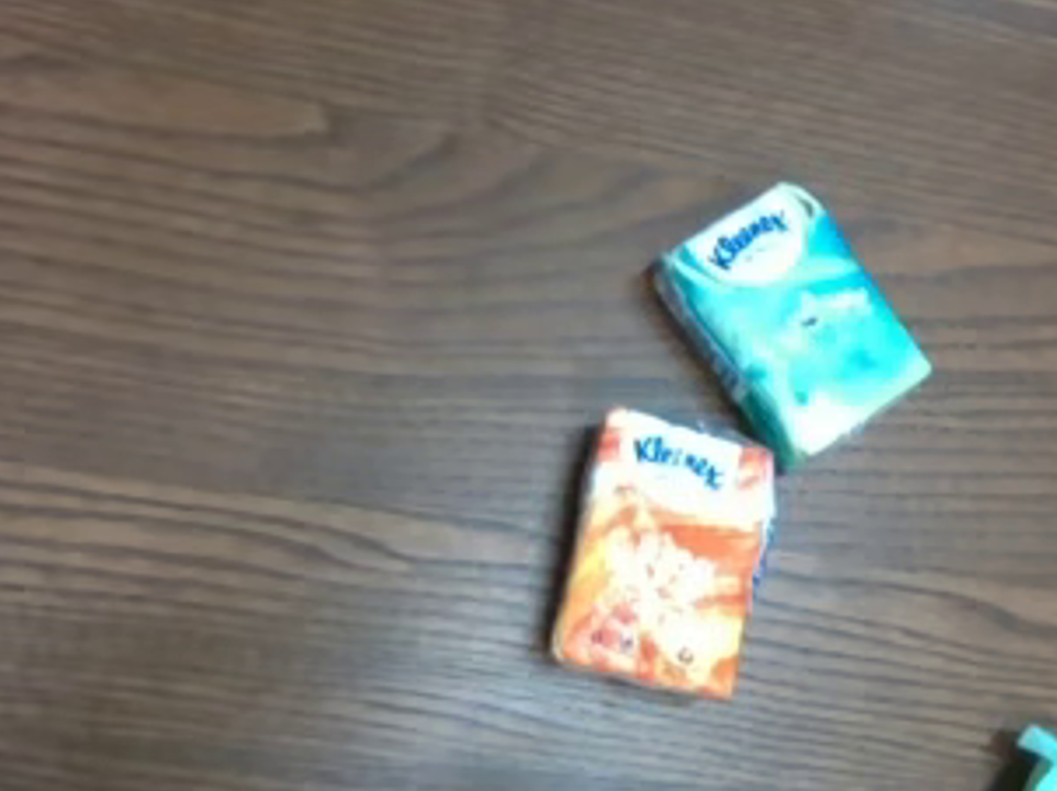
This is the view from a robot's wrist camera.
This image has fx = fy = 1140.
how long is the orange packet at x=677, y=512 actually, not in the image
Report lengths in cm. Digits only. 7.2
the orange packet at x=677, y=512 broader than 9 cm No
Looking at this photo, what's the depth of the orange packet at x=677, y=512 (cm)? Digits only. 31.9
